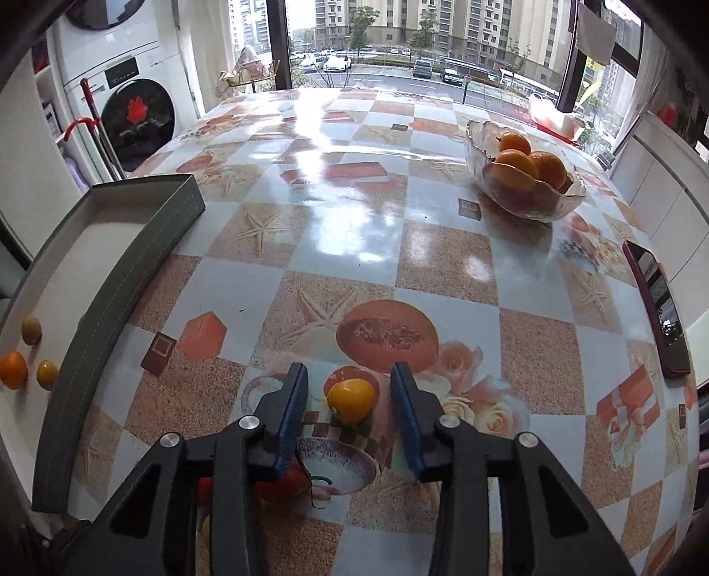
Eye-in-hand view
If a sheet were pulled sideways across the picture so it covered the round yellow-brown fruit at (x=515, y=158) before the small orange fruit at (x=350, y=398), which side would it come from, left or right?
Right
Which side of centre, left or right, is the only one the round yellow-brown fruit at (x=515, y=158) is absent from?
Left
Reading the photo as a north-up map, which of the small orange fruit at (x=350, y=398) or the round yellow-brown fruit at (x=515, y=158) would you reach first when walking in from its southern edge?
The small orange fruit
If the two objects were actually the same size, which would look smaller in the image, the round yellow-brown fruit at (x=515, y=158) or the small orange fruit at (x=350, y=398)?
The round yellow-brown fruit
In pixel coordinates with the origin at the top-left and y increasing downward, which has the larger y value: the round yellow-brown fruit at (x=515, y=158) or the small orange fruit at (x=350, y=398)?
The small orange fruit
